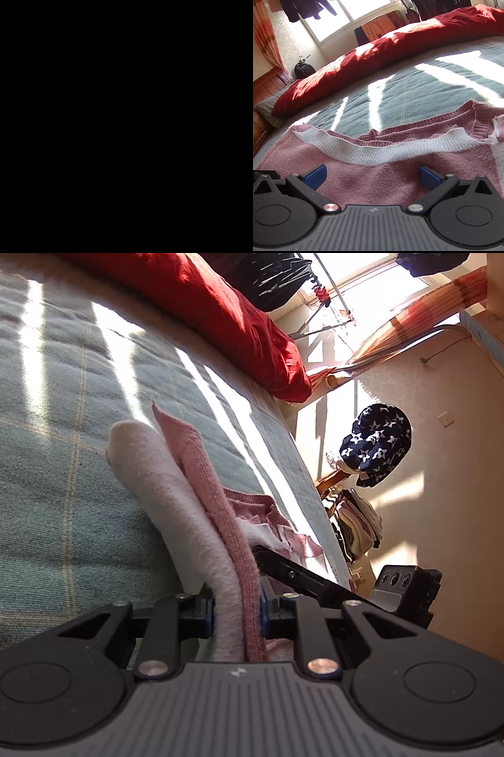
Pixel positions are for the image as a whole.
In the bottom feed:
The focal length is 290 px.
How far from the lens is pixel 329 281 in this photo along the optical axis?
194.8 centimetres

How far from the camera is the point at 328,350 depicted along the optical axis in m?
2.113

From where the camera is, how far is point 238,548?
0.121 m

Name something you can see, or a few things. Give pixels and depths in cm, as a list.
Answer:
- sweater (202, 500): 12.9 cm
- green blanket (28, 446): 16.9 cm

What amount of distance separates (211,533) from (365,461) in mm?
1166

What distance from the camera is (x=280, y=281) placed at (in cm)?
139.3

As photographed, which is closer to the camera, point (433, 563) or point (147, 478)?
point (147, 478)

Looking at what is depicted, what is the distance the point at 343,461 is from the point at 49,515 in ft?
3.912

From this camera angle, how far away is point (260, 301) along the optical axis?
144.5cm

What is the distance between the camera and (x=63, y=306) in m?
0.270

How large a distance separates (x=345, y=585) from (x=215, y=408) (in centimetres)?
50.8

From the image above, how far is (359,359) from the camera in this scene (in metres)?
1.814

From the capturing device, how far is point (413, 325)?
1499 mm

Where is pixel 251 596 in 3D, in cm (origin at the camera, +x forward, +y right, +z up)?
(11.3, 0.0, -3.7)

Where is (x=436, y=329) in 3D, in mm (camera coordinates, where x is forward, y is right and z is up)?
(1490, 1350, 1283)

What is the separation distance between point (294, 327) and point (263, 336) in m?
1.870

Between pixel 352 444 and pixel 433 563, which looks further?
pixel 433 563

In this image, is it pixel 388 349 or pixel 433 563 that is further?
pixel 388 349
